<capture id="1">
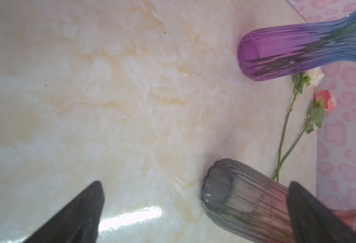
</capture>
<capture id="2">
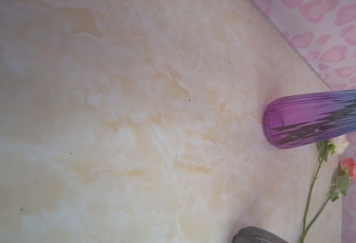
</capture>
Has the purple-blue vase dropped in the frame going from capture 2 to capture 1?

no

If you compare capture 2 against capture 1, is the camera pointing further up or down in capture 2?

up

